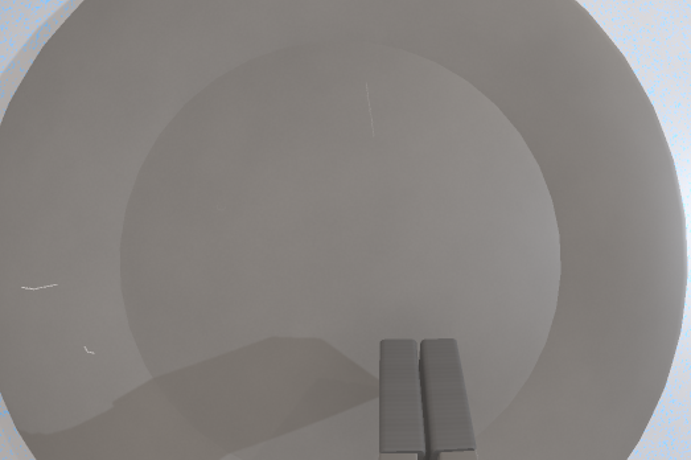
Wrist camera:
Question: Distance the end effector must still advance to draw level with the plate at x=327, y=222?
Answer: 29 mm

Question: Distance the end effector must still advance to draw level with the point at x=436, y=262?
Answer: 28 mm

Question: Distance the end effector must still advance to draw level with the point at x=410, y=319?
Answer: 17 mm

